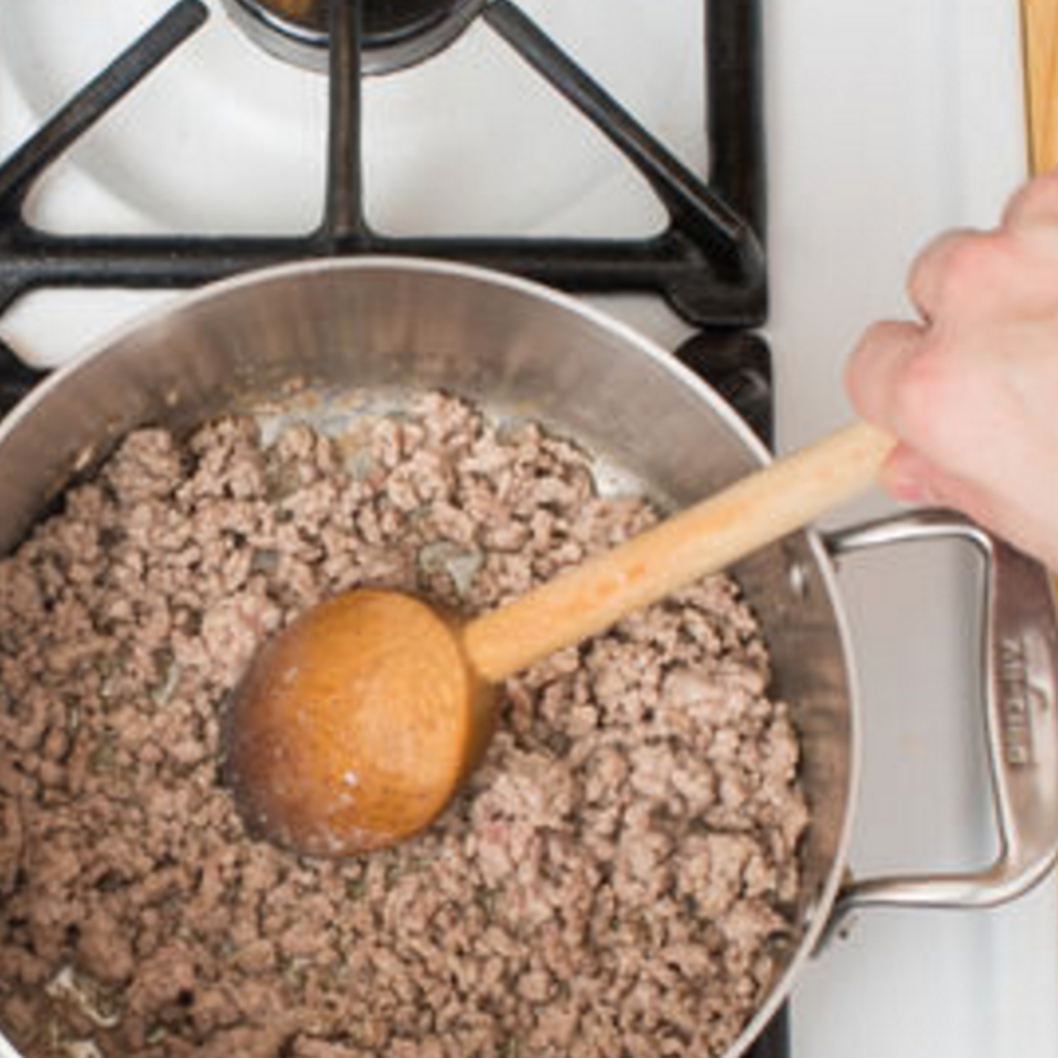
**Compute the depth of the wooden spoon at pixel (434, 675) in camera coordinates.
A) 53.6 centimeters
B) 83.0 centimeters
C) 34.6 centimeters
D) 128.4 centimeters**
B

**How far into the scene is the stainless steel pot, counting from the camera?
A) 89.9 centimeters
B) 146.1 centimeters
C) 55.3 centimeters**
A

